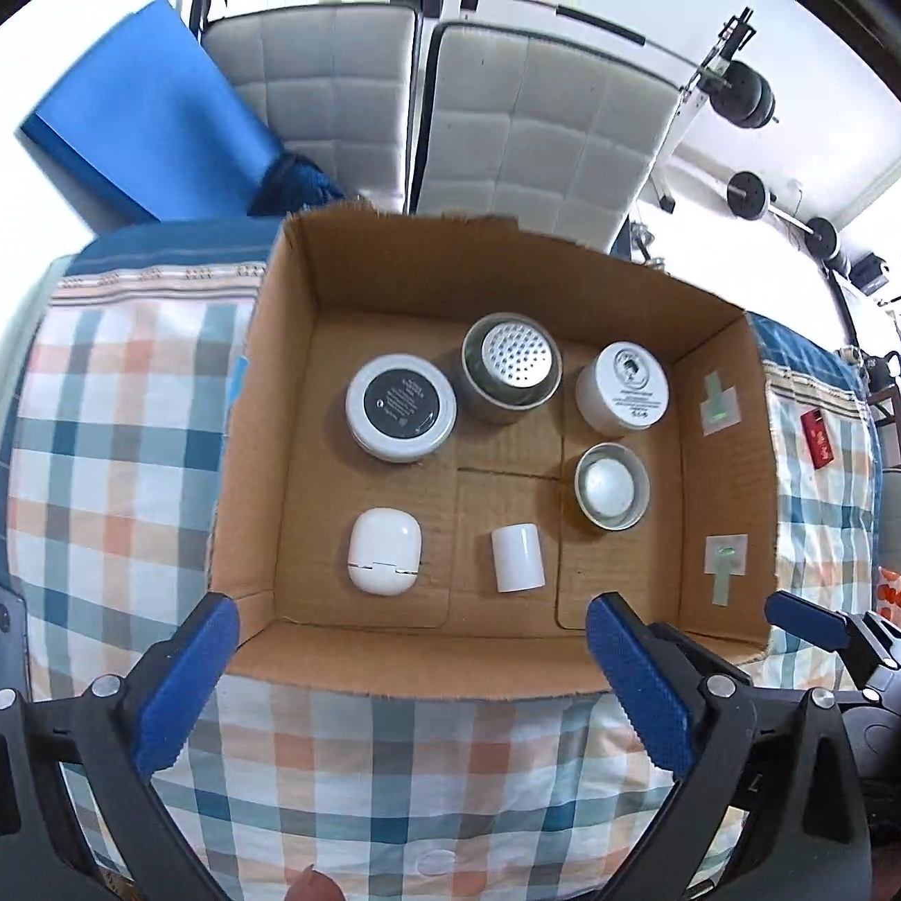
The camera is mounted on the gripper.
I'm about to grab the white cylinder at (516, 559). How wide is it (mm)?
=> 32
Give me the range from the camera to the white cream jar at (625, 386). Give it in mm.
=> 279
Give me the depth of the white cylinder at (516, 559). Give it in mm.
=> 266
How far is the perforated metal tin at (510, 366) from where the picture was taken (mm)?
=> 259
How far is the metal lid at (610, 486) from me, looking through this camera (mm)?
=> 281
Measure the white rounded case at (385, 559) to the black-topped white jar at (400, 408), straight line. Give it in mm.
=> 97
